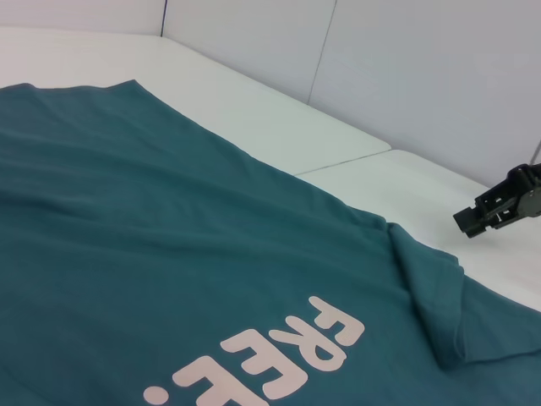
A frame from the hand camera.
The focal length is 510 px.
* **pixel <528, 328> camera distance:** 42.3 cm
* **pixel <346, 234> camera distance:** 48.7 cm
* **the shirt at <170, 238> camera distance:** 40.8 cm
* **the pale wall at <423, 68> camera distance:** 79.6 cm
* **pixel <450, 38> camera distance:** 76.3 cm
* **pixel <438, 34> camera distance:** 77.1 cm
